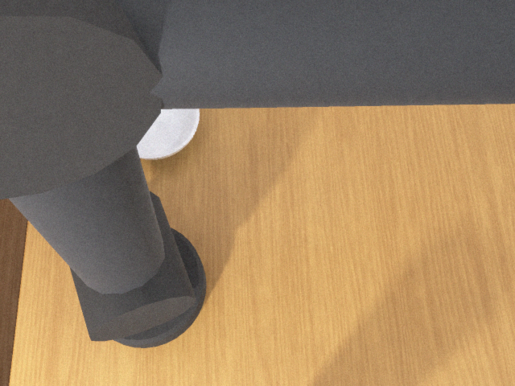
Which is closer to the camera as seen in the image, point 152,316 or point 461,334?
point 152,316

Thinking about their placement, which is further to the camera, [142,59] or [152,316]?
[152,316]

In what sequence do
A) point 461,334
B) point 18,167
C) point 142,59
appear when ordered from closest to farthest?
point 142,59 → point 18,167 → point 461,334

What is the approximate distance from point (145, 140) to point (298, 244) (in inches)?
8.06

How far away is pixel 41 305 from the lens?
537 mm

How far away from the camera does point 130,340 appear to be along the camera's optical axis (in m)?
0.490

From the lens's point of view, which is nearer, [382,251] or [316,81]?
[316,81]

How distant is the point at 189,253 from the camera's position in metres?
0.519

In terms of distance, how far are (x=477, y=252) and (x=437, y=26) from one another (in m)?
0.436

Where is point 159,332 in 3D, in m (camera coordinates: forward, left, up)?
(0.492, 0.089, -0.127)

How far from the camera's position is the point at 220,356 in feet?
1.697

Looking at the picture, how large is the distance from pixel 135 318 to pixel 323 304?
0.195 m

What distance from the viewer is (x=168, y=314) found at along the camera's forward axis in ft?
1.510

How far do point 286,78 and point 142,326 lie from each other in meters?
0.342

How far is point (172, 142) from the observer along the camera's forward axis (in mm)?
598

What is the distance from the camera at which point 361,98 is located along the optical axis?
0.616ft

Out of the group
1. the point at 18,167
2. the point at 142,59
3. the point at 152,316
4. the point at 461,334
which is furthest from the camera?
the point at 461,334

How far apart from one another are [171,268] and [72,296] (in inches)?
6.53

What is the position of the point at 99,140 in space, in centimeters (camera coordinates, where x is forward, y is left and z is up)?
(18.3, 5.4, 1.8)

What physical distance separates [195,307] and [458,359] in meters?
0.255

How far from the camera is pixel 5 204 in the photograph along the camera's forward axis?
3.955ft

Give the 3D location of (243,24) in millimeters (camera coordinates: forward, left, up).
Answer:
(158, 4, 49)

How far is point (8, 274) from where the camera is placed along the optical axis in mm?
1204
